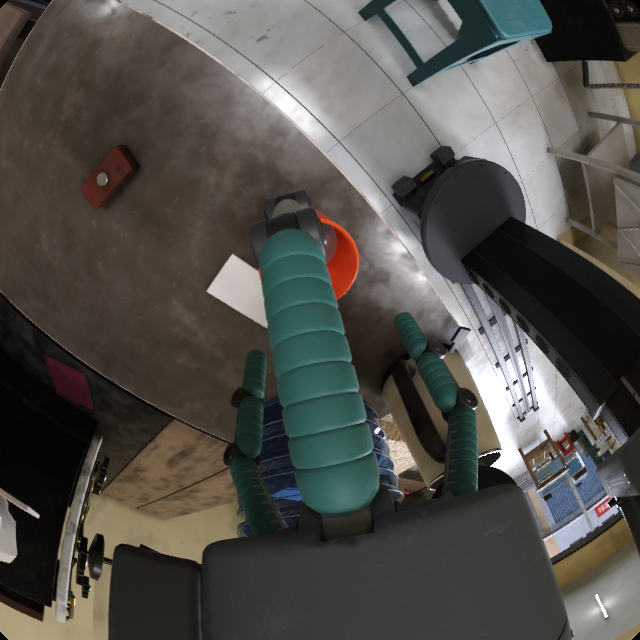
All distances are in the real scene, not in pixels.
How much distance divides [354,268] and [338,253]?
45mm

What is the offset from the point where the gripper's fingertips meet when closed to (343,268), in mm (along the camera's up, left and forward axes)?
(39, -22, 71)

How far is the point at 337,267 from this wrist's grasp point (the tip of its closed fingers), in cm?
9.4

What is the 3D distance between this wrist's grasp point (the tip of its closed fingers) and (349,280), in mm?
67

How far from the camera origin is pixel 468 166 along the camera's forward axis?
0.607m

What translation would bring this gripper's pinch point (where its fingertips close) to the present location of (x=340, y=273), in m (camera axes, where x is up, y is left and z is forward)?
(0.034, -0.020, 0.074)

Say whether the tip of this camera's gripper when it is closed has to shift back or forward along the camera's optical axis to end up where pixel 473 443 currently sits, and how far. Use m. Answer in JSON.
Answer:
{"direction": "back", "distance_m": 0.074}

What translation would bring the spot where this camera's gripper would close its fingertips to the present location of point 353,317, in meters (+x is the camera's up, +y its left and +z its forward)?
(-0.006, -0.045, 0.182)

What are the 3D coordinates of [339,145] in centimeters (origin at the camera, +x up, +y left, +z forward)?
(58.0, -6.5, 76.4)

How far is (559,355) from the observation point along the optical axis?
16.52 inches

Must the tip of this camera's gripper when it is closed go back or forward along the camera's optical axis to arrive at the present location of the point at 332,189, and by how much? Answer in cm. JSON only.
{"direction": "forward", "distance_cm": 8.2}

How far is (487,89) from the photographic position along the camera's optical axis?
0.623 m

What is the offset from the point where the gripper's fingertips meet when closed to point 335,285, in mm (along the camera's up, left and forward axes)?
(23, -15, 73)

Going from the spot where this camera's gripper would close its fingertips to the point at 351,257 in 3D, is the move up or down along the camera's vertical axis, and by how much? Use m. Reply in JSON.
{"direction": "up", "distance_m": 0.045}

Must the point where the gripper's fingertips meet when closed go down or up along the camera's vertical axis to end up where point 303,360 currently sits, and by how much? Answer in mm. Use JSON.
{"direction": "down", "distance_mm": 16}

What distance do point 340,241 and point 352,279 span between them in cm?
4.6

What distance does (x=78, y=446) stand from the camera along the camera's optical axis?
386 millimetres

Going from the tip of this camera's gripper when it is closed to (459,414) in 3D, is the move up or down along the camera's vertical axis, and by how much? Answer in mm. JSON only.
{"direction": "down", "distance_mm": 58}

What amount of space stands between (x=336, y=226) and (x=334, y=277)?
0.065m

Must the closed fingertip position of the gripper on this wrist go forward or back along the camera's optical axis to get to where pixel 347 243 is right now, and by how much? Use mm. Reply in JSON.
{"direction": "forward", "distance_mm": 49}
